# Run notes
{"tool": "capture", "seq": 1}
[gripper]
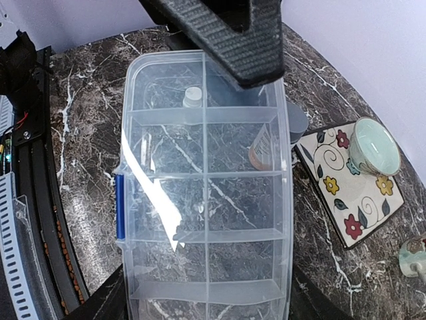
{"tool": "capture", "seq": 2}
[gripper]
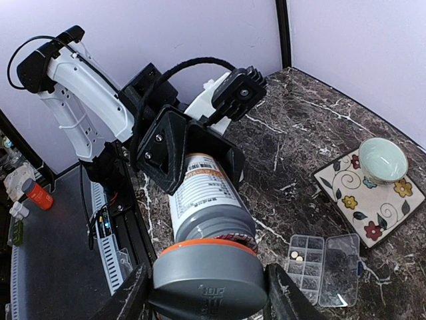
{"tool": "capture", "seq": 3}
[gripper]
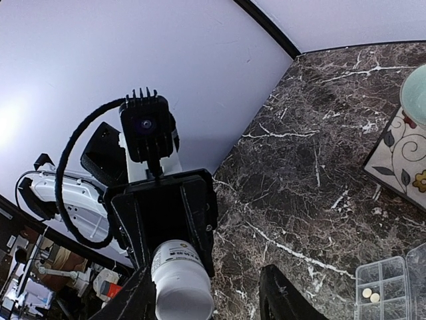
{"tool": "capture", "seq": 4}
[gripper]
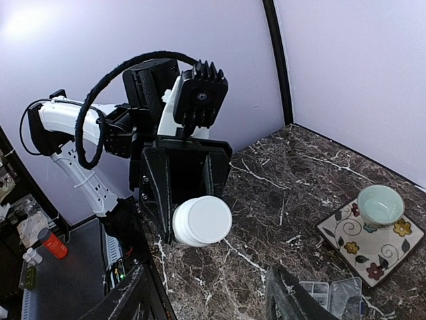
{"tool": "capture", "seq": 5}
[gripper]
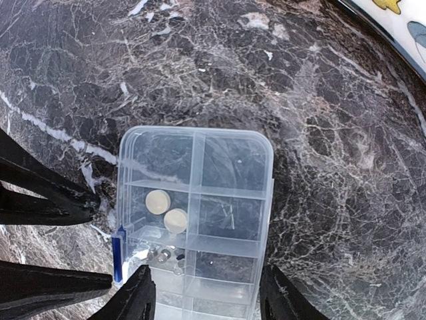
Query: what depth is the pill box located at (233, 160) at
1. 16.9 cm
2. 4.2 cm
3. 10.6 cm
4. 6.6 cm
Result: 3. 10.6 cm
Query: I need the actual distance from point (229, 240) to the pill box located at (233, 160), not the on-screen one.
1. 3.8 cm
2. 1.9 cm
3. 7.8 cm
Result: 1. 3.8 cm
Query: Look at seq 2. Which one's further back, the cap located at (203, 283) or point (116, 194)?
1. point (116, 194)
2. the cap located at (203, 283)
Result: 1. point (116, 194)
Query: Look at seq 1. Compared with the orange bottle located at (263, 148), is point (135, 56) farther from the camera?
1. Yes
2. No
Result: 1. Yes
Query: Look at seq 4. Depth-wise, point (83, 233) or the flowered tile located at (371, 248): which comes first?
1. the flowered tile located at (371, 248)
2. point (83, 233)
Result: 1. the flowered tile located at (371, 248)
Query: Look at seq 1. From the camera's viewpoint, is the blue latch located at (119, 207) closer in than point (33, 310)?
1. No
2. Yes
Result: 2. Yes
